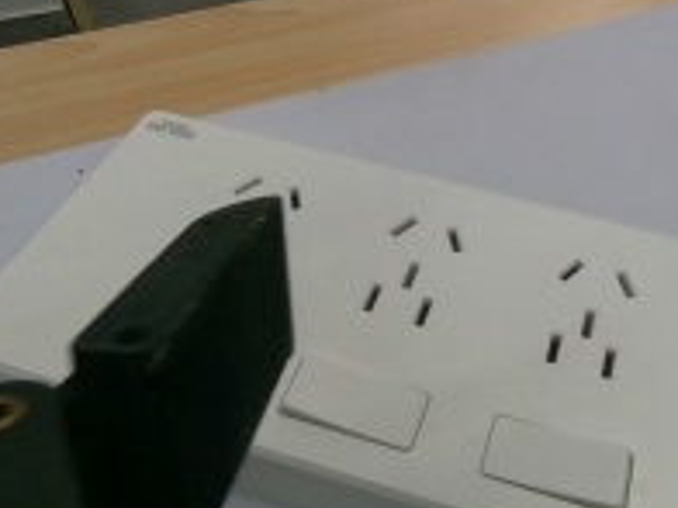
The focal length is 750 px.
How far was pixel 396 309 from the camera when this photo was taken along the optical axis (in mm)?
178

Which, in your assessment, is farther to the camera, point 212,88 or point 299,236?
point 212,88

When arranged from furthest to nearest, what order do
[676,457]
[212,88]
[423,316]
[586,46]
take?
[212,88] → [586,46] → [423,316] → [676,457]

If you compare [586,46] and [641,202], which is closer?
[641,202]

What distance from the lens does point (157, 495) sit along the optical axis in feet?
0.252

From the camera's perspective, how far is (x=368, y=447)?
157 mm

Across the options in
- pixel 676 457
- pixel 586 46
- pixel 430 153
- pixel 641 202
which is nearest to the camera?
pixel 676 457

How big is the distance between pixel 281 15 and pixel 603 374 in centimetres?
23.6

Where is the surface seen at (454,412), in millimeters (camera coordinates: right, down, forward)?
(25, 34, 160)

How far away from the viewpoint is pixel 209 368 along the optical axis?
0.082 meters

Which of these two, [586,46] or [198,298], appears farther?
[586,46]

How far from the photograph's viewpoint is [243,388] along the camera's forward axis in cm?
9.2

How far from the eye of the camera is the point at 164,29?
13.16 inches

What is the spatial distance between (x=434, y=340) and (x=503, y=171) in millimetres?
88

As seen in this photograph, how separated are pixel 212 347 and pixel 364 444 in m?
0.083

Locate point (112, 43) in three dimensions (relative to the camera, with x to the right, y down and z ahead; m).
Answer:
(-0.093, -0.089, 0.329)

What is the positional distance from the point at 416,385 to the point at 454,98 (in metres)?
0.132

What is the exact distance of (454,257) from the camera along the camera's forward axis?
186 millimetres

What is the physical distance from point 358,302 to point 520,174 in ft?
0.285

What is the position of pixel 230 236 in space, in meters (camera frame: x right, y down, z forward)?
(-0.013, -0.002, 0.093)

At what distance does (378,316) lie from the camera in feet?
0.580

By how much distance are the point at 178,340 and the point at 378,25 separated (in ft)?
0.915

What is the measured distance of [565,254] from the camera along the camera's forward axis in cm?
18.4
